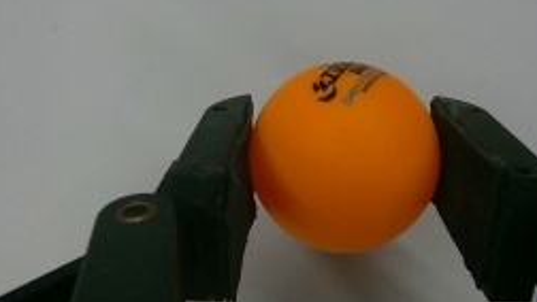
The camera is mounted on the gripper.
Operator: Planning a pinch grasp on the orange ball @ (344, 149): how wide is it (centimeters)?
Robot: 3.4
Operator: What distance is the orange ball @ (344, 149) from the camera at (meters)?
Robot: 0.076
